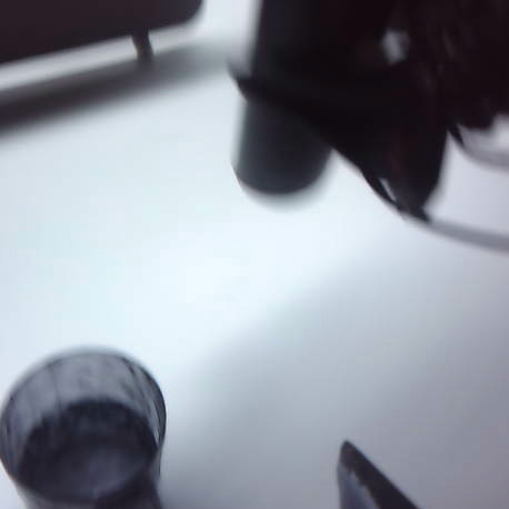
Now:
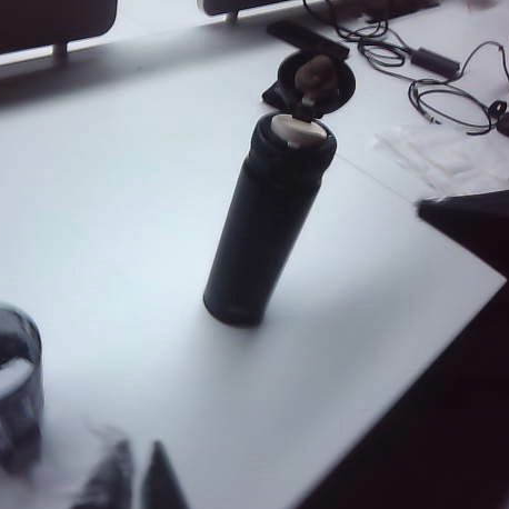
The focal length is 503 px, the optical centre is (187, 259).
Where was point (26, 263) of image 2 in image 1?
[120, 286]
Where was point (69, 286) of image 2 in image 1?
[173, 312]
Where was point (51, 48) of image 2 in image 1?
[133, 44]
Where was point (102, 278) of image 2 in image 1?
[212, 302]
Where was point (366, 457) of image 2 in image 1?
out of view
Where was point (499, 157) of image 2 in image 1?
out of view
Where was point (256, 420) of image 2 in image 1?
[438, 499]
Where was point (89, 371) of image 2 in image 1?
[208, 426]
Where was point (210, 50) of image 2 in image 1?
hidden
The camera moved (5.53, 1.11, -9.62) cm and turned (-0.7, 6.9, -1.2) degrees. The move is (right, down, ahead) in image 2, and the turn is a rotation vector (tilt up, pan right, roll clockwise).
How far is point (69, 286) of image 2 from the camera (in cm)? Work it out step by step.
Same point in image 1: (173, 312)
Lens distortion: small
Corrected for the turn = (173, 312) rotated by (0.7, -6.9, 1.2) degrees = (111, 305)
Disparity in x = 111 - 69 = 42 px
Pixels from centre = 111 - 187 = -76 px
Depth = (focal length * move right - pixels from centre * move ahead) / disparity = (503 * 5.53 - (-76) * (-9.62)) / 42 = (2781.59 - 731.12) / 42 = 2050.47 / 42 = 48.8 cm
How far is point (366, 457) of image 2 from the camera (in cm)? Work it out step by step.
Same point in image 1: out of view, so can't triangulate
Depth: about 42.6 cm
